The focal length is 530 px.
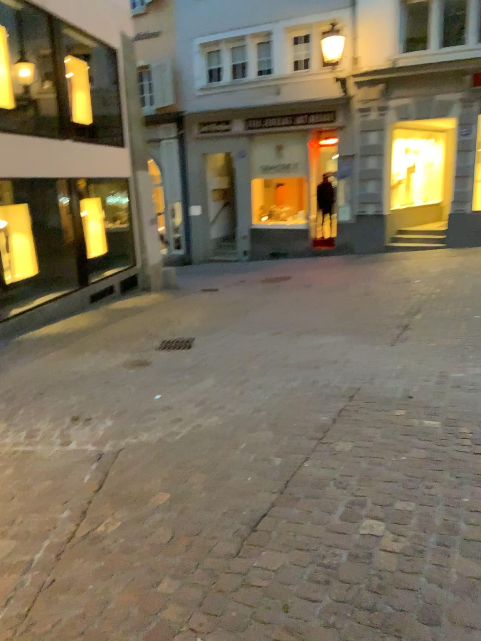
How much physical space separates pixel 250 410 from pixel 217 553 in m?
1.59

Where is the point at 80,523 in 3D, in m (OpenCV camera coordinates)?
(-0.75, 0.98, 2.49)

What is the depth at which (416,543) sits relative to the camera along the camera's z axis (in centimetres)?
206

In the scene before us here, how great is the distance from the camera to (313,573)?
197 cm

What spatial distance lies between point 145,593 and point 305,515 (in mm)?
753

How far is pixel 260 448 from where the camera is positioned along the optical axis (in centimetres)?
310

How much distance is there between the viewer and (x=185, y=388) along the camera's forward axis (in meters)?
4.36

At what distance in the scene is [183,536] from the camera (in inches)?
91.2

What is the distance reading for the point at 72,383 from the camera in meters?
4.67

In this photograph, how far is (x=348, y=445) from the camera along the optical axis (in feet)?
9.78

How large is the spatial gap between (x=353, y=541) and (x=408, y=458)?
769 millimetres

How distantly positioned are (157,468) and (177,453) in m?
0.20

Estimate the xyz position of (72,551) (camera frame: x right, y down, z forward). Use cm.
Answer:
(-72, 102, 229)

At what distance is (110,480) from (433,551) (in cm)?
167

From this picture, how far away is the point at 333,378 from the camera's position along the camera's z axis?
4.18 m

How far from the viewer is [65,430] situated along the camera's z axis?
3.62 metres

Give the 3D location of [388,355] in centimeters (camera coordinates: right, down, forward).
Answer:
(128, 36, 459)
